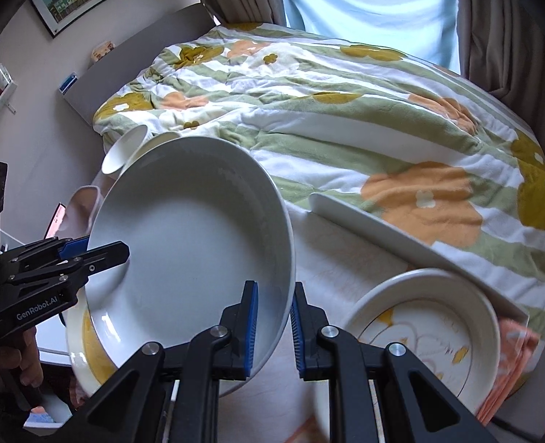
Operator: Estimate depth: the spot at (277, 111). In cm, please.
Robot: 53.8 cm
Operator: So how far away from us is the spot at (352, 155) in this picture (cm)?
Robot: 46.3 cm
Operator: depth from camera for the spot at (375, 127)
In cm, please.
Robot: 42.2 cm
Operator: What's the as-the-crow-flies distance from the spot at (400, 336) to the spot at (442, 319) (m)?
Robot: 0.043 m
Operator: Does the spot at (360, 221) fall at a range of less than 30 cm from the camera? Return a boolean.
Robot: True
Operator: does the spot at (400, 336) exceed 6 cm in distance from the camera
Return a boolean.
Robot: True
